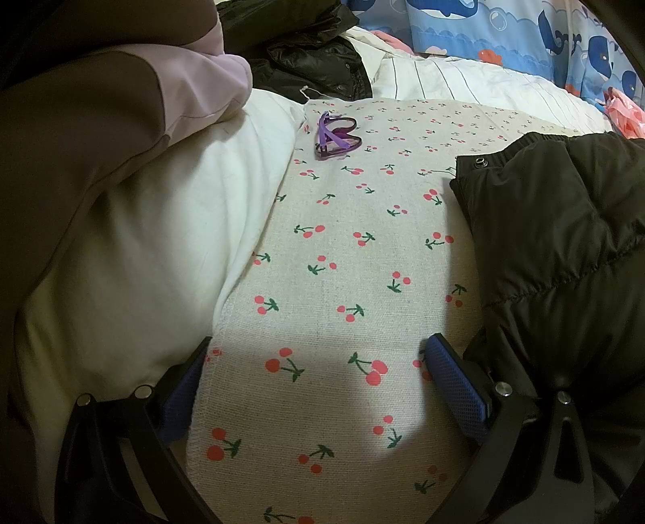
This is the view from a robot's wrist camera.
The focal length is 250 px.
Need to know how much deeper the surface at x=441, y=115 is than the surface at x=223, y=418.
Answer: The surface at x=441, y=115 sits 22.1 cm further back.
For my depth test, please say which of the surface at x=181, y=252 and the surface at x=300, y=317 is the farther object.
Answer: The surface at x=300, y=317, by depth.
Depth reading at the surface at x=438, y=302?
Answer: Roughly 10.7 cm.
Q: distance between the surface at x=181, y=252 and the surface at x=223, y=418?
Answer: Just about 6.6 cm.
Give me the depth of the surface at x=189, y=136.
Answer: It's roughly 10.1 cm from the lens.
